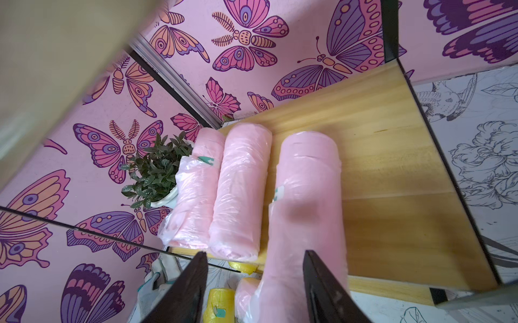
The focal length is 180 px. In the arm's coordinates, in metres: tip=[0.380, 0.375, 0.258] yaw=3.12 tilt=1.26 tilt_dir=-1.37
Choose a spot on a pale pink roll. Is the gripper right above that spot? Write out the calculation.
Pale pink roll: at (234, 231)
Where the gripper would land: (279, 272)
Gap right in the image ≈ -0.035 m
Gap up in the image ≈ 0.029 m
Image right, in the arm's axes = (cos(yaw), sin(yaw)) = (cos(3.12), sin(3.12)) = (-1.000, 0.022)
Image up, in the arm's axes = (-sin(yaw), cos(yaw)) = (-0.022, -1.000)
Move = gap right * image right + gap up * image up = -0.035 * (-1.000, 0.022) + 0.029 * (-0.022, -1.000) = (0.034, -0.030) m
Target = tip + move = (0.380, 0.375) + (0.034, -0.030) = (0.414, 0.345) m
Length of the move = sqrt(0.034^2 + (-0.030)^2) = 0.045 m
Lined up (within 0.02 m)? 0.045 >= 0.02, so no
